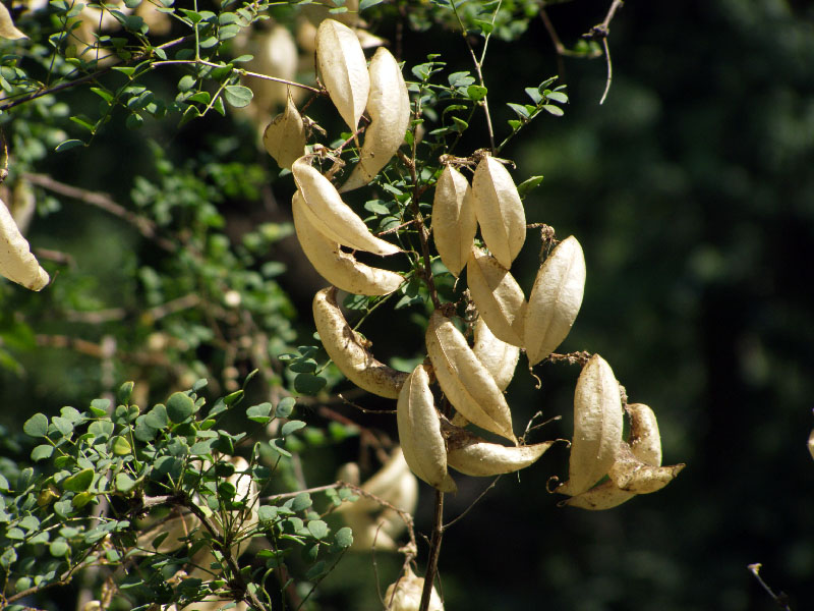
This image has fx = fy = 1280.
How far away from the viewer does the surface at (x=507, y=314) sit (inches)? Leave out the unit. 21.4
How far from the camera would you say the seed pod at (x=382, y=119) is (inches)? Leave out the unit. 21.3
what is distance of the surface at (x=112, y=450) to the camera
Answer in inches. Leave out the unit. 22.3
